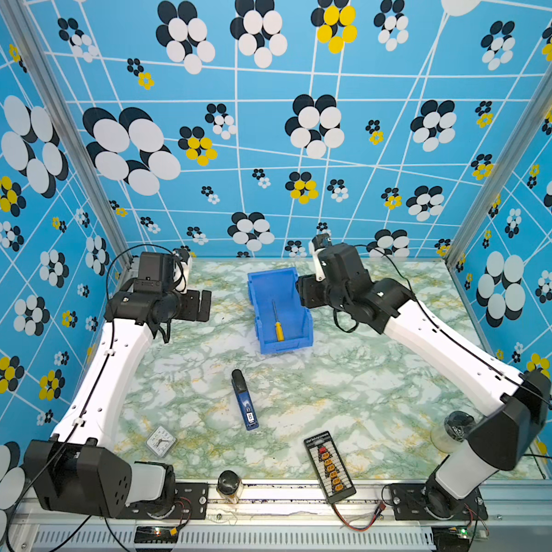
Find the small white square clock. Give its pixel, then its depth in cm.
(160, 441), 81.5 cm
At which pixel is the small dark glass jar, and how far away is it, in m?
(229, 484), 0.678 m
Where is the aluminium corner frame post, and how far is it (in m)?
(14, 12), 0.690 m
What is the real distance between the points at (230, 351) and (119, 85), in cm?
74.4
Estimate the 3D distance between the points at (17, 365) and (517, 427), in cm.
92.1
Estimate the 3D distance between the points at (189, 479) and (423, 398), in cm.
62.8
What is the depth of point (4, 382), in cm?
70.8
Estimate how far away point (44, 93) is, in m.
0.80
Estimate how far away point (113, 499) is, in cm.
43.0
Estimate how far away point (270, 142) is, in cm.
94.0
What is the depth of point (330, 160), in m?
0.98
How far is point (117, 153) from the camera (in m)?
0.96
